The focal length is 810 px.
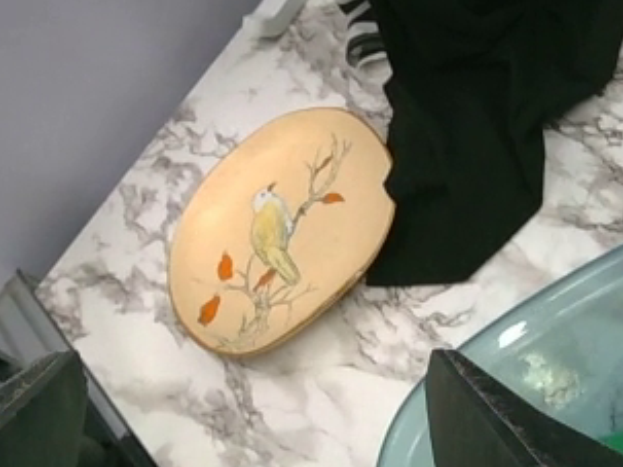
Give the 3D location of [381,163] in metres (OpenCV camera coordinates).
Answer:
(0.048, -0.048, 0.561)

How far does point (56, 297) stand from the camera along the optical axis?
0.76 meters

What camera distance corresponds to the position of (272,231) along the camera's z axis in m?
0.61

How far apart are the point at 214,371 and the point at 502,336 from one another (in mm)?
269

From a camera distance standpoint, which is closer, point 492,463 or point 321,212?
point 492,463

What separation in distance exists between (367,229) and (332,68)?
0.19 m

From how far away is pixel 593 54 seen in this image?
51.0cm

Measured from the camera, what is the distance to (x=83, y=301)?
728mm

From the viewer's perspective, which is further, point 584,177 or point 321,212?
point 321,212

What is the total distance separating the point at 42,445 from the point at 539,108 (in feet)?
1.45

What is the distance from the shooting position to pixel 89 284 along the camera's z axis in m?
0.73

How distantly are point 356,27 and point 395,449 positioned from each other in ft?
1.28

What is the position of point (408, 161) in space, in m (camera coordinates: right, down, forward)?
(0.062, -0.046, 0.530)

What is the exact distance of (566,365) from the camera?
386 millimetres

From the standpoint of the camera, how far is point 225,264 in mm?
623

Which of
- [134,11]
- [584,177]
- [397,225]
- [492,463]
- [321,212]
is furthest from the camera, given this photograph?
[134,11]

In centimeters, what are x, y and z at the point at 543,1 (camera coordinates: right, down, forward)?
(14.7, -14.8, 52.3)

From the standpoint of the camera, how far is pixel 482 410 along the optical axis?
10.8cm

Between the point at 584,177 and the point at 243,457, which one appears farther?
the point at 243,457

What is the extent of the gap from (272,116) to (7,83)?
247 mm

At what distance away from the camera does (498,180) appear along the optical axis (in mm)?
503

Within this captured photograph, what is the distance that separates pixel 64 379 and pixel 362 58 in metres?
0.55

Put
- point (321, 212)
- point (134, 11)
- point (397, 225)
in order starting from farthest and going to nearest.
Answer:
point (134, 11)
point (321, 212)
point (397, 225)
